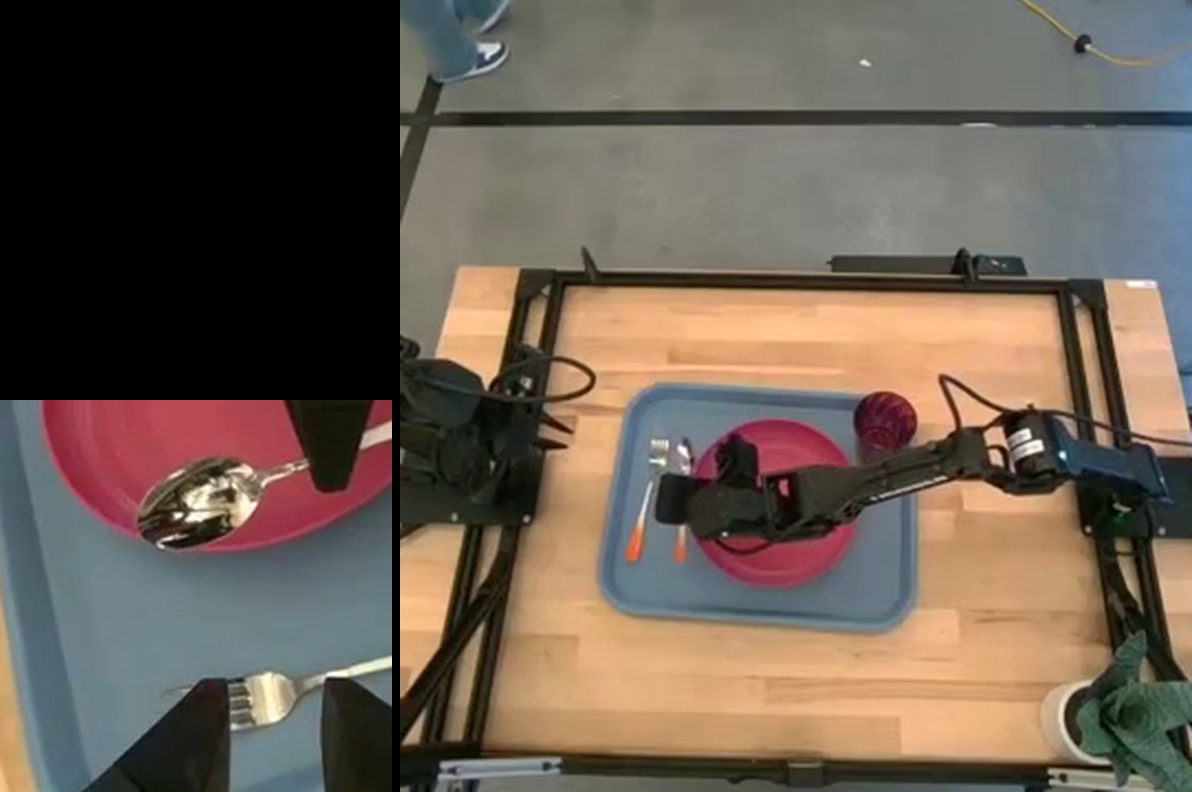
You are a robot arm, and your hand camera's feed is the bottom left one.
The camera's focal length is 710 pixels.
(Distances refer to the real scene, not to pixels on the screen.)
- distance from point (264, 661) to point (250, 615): 26mm
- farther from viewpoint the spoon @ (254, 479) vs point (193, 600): point (193, 600)
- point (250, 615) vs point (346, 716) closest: point (346, 716)
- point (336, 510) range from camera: 339mm
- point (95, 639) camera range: 408mm
